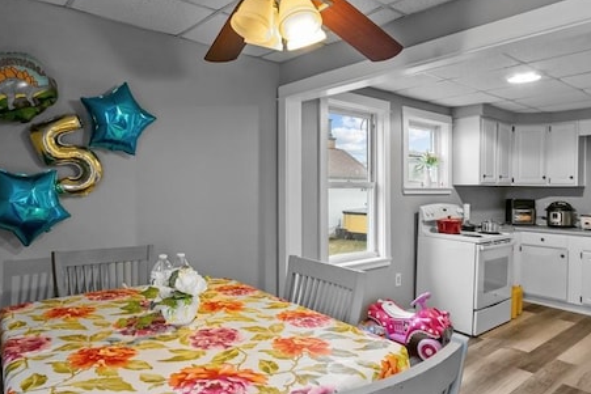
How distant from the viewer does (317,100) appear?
341 cm

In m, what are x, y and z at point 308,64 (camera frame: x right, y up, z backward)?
(0.10, 0.96, -3.02)

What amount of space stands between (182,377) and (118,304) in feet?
2.77

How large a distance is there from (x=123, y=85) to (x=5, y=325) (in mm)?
1445

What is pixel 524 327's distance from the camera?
392 cm

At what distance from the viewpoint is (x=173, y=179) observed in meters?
2.72

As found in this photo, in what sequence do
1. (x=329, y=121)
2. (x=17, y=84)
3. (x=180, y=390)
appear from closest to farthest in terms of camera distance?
(x=180, y=390) < (x=17, y=84) < (x=329, y=121)

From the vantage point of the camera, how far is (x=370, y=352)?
1.26 metres

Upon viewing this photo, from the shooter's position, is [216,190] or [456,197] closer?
[216,190]

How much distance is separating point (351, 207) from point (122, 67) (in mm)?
2249

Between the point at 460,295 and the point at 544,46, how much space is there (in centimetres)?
221

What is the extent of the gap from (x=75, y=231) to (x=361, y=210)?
2437 mm

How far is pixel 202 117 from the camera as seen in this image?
285 centimetres

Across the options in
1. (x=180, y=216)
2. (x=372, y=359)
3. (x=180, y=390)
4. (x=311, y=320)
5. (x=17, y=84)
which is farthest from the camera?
(x=180, y=216)

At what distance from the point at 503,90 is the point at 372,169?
54.1 inches

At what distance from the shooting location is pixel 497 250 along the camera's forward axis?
12.8 ft

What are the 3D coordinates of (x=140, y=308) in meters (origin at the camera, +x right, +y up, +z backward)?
(-0.64, -0.46, -1.72)

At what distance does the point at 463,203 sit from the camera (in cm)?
479

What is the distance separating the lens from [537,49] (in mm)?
2668

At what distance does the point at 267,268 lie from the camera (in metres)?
3.17

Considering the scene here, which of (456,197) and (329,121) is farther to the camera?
(456,197)

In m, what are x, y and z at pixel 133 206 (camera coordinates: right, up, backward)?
(-0.99, -0.06, -2.55)

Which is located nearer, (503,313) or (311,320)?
(311,320)
